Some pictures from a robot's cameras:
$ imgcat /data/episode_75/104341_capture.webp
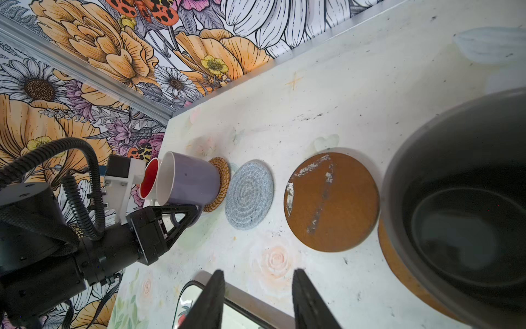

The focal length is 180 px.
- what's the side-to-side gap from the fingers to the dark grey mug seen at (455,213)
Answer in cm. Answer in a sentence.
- To be in line with the dark grey mug seen at (455,213), the fingertips should slide 15.8 cm to the right.
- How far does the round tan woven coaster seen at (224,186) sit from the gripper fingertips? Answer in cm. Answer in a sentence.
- The distance from the fingertips to the round tan woven coaster seen at (224,186) is 26.2 cm.
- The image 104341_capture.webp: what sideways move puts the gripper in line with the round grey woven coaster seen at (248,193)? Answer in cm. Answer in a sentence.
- The sideways correction needed to align the end effector with the round grey woven coaster seen at (248,193) is 1.1 cm to the left.
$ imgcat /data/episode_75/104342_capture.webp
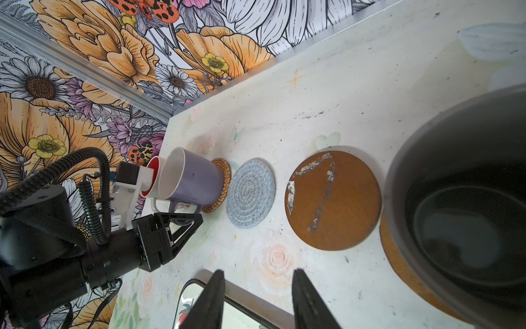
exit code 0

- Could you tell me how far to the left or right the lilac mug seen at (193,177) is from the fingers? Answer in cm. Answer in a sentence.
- In the left-right direction, the lilac mug seen at (193,177) is displaced from the claw by 10.1 cm to the left.
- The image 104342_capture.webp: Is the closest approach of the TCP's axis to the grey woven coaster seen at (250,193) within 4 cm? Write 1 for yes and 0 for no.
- 0
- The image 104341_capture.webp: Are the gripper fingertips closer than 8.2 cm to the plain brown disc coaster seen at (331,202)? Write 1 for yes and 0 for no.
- 0
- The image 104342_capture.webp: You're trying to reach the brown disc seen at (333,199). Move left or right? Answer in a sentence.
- Relative to the gripper, the brown disc seen at (333,199) is on the right.
